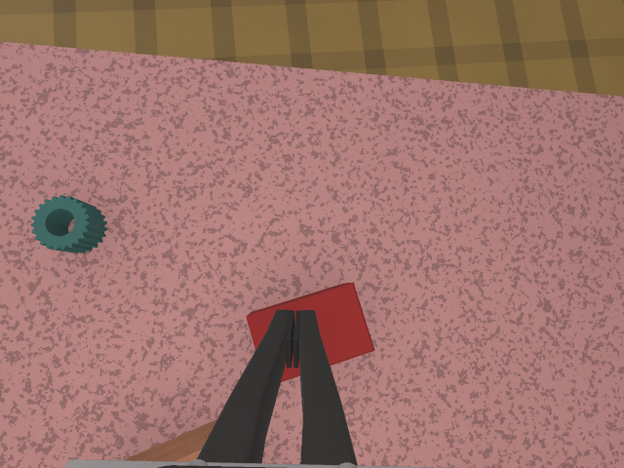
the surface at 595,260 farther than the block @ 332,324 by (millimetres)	47
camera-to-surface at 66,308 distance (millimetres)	194
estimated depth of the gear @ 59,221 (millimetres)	191
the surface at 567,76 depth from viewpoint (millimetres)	237
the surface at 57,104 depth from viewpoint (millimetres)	207
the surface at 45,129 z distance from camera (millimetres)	205
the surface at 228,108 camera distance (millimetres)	215
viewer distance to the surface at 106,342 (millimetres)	193
